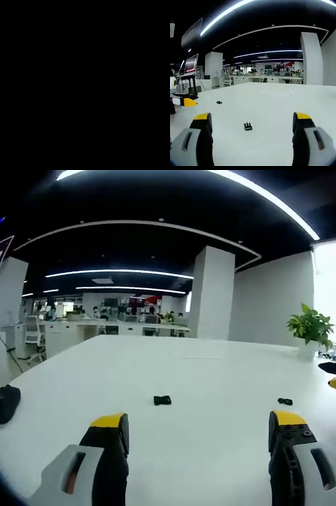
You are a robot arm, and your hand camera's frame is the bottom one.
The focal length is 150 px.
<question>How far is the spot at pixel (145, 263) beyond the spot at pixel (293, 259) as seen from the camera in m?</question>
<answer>2.54</answer>
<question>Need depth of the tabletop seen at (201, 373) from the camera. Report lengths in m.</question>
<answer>0.39</answer>
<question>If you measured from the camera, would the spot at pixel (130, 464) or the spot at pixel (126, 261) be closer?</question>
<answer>spot at pixel (130, 464)</answer>
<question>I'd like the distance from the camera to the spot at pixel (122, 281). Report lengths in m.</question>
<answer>5.35</answer>
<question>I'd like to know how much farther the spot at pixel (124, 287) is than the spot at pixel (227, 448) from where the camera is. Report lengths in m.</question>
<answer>5.39</answer>
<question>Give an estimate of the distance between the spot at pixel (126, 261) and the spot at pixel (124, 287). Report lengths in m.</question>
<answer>1.47</answer>
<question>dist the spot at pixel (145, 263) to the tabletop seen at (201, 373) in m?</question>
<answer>4.71</answer>
